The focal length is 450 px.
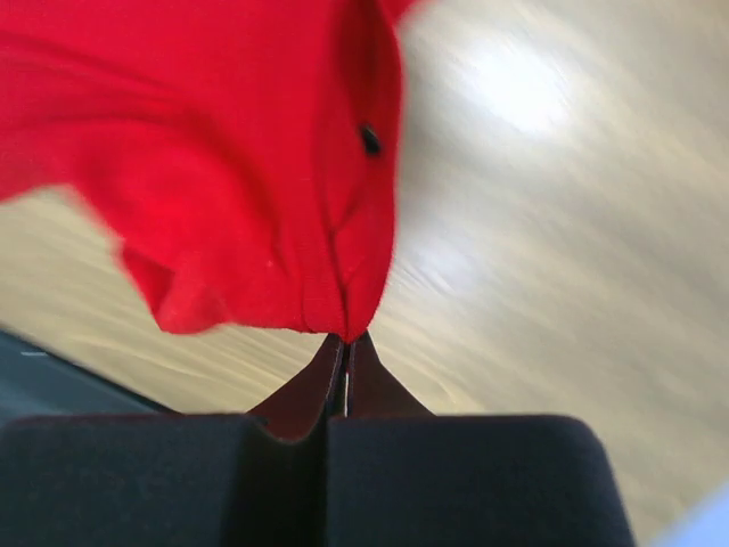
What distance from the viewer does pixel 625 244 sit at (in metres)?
0.241

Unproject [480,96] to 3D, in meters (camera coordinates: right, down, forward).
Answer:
(0.056, -0.089, 0.220)

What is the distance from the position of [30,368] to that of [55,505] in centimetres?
36.7

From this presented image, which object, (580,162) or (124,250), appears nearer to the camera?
(580,162)

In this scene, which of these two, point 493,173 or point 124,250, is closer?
point 493,173

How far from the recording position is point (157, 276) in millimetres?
273

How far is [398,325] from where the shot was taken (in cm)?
27.4

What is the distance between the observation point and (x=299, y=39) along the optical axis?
20.5 centimetres

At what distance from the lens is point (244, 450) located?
3.7cm

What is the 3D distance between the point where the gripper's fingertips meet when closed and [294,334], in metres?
0.142

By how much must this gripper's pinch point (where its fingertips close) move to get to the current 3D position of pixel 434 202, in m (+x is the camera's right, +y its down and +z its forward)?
(0.042, -0.059, 0.094)

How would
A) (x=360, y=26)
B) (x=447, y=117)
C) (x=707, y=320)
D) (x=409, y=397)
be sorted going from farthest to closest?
(x=707, y=320) > (x=447, y=117) > (x=360, y=26) > (x=409, y=397)

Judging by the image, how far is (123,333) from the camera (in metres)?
0.297

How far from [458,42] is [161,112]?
0.154m

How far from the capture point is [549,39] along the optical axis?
207mm

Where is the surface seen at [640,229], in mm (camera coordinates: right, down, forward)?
(146, -25, 237)

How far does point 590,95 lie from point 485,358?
156 millimetres

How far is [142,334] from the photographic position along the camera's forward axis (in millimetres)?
296

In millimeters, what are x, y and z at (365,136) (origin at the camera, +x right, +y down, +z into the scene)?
(-1, -69, 222)

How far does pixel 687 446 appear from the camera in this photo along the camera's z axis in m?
0.288

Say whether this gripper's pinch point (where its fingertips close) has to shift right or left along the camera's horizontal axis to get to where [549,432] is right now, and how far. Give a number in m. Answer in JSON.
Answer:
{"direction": "right", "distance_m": 0.019}

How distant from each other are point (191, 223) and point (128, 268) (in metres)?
0.059

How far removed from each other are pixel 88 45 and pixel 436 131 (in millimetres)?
180

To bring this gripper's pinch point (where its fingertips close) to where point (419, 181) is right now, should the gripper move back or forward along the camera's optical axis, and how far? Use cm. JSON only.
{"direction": "forward", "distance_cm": 9.0}

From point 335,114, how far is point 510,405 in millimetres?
208

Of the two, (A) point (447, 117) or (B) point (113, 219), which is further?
(B) point (113, 219)

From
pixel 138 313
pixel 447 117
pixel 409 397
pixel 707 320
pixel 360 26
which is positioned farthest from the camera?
pixel 138 313
